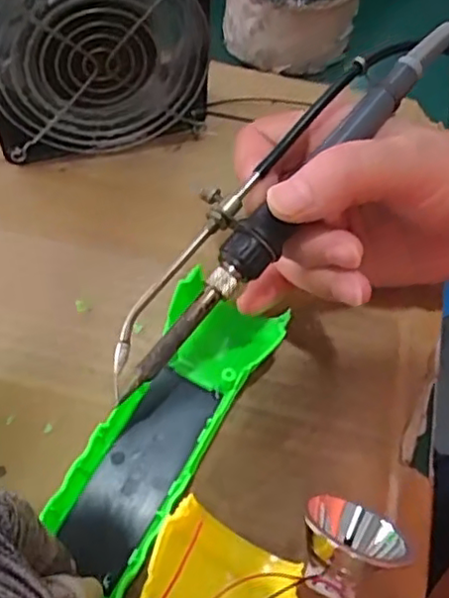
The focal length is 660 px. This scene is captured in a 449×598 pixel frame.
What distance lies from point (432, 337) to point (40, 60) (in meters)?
0.237

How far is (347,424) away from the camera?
0.296 meters

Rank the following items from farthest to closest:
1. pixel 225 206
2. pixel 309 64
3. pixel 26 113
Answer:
1. pixel 309 64
2. pixel 26 113
3. pixel 225 206

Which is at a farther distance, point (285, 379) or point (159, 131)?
point (159, 131)

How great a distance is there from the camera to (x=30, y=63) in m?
0.318

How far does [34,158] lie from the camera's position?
0.369m

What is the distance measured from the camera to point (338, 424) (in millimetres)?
295

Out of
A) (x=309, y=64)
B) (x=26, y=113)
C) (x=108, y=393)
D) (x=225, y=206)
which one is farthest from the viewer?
(x=309, y=64)

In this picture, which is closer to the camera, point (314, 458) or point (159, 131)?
point (314, 458)

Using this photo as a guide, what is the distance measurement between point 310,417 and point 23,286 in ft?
0.512

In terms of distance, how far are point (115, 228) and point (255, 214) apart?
0.380 feet

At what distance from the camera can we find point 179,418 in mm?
320

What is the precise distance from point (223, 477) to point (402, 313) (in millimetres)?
126

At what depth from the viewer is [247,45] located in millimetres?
427

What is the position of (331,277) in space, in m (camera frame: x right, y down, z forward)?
(0.044, -0.009, 0.273)

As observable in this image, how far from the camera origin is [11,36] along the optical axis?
0.999 ft

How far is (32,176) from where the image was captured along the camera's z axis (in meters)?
0.368

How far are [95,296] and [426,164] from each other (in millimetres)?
165

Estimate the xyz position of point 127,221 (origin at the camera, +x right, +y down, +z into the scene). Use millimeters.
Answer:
(-54, -43, 358)

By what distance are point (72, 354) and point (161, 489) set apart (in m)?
0.080

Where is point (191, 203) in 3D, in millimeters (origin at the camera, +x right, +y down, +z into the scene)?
(-18, -53, 365)

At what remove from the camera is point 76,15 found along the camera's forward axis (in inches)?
11.98

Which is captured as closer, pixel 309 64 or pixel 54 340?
pixel 54 340
